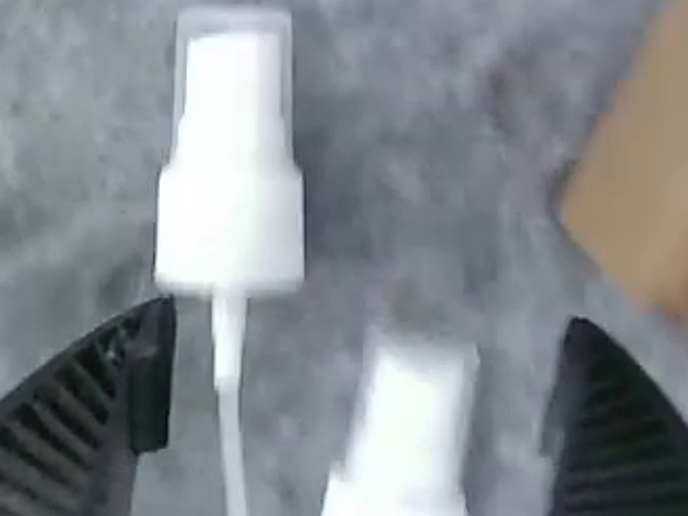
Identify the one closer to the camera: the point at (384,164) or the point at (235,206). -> the point at (235,206)
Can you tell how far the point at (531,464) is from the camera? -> about 7.6 inches
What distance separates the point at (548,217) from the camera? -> about 7.4 inches
